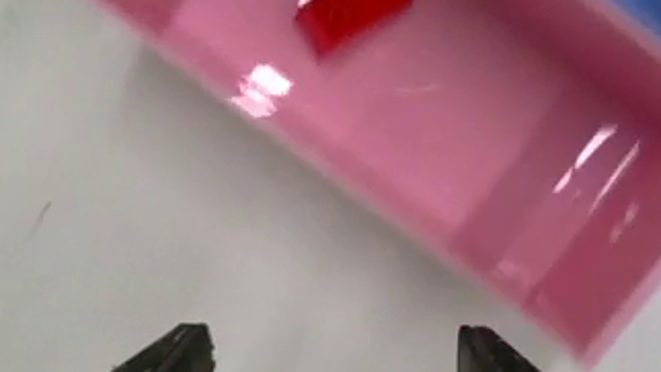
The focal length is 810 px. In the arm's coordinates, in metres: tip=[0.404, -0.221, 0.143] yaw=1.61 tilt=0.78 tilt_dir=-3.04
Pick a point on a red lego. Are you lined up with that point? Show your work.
Red lego: pixel (366, 1)
Where the gripper would land if lowered vertically: (370, 259)
Offset right in the picture ≈ 0.001 m
Offset up in the picture ≈ 0.082 m
Picture right, in the arm's axes = (cos(yaw), sin(yaw)) = (cos(1.61), sin(1.61)) = (-0.039, 0.999)
Picture up, in the arm's axes = (-sin(yaw), cos(yaw)) = (-0.999, -0.039)
Move = offset right · picture right + offset up · picture up = 0.001 · (-0.039, 0.999) + 0.082 · (-0.999, -0.039) = (-0.082, -0.002) m
New position = tip + move = (0.404, -0.221) + (-0.082, -0.002) = (0.322, -0.223) m
Length of the move = √((-0.082)² + (-0.002)²) = 0.082 m
Lined up (within 0.02 m)? 0.082 ≥ 0.02, so no
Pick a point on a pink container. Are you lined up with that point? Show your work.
Pink container: pixel (512, 120)
Where the gripper would land if lowered vertically: (370, 259)
Offset right in the picture ≈ 0.048 m
Offset up in the picture ≈ 0.046 m
Picture right, in the arm's axes = (cos(yaw), sin(yaw)) = (cos(1.61), sin(1.61)) = (-0.039, 0.999)
Picture up, in the arm's axes = (-sin(yaw), cos(yaw)) = (-0.999, -0.039)
Move = offset right · picture right + offset up · picture up = 0.048 · (-0.039, 0.999) + 0.046 · (-0.999, -0.039) = (-0.048, 0.046) m
New position = tip + move = (0.404, -0.221) + (-0.048, 0.046) = (0.356, -0.175) m
Length of the move = √((-0.048)² + 0.046²) = 0.066 m
Lined up (within 0.02 m)? 0.066 ≥ 0.02, so no
